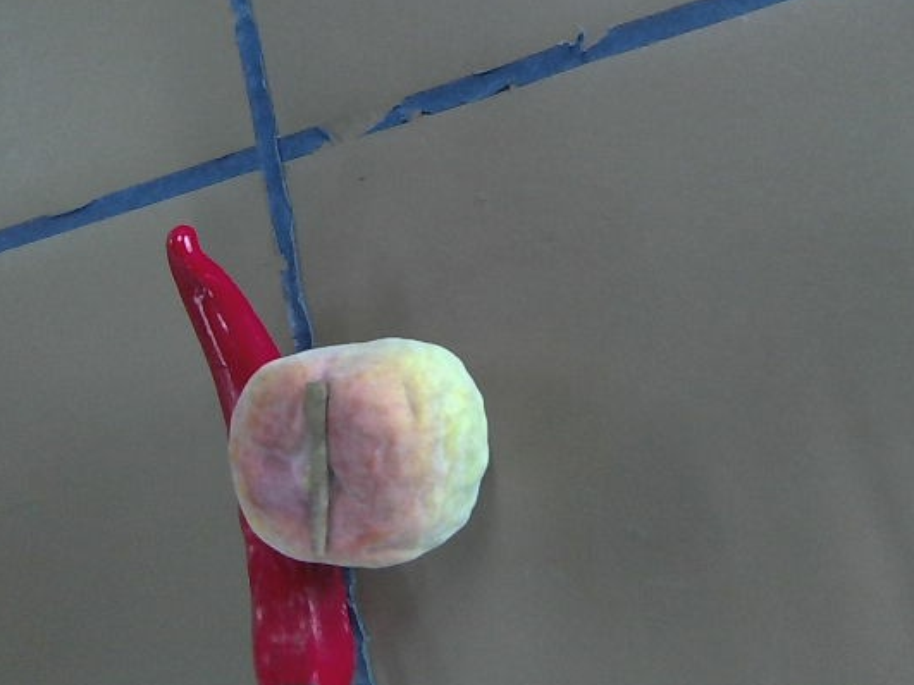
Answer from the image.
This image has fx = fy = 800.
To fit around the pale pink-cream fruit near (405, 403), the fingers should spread eight centimetres.
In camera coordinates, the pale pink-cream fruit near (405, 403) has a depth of twenty-three centimetres.
